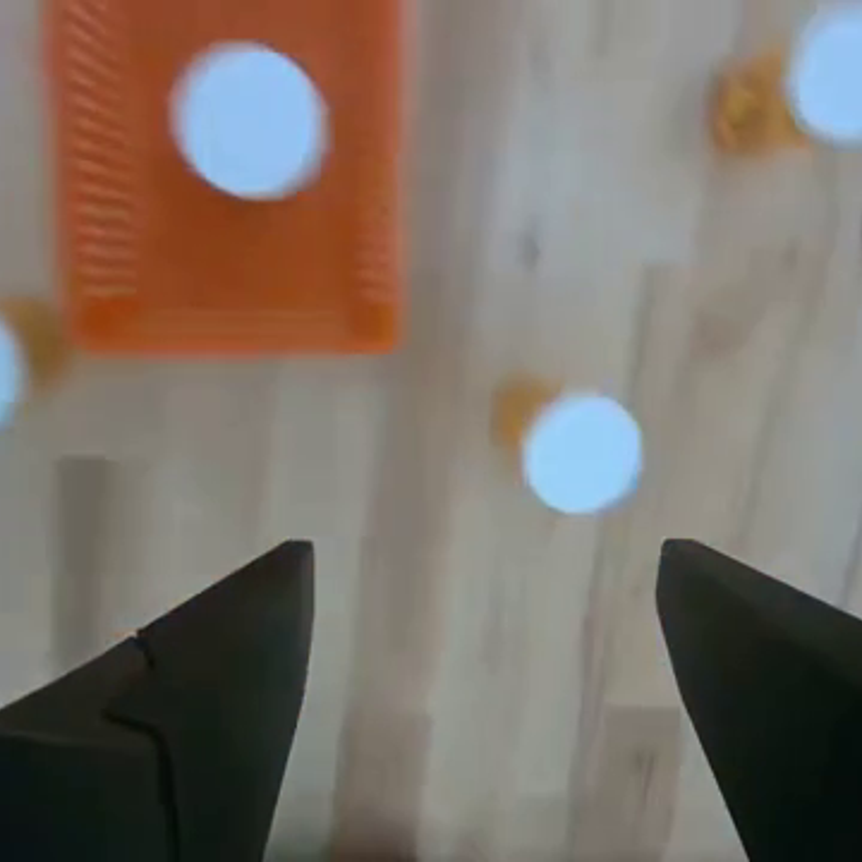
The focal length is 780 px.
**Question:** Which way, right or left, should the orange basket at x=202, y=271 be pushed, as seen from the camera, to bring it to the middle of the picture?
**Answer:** Right

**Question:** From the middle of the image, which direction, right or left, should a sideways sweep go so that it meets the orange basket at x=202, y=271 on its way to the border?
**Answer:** Left

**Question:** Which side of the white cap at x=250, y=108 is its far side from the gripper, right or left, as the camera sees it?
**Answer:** Left

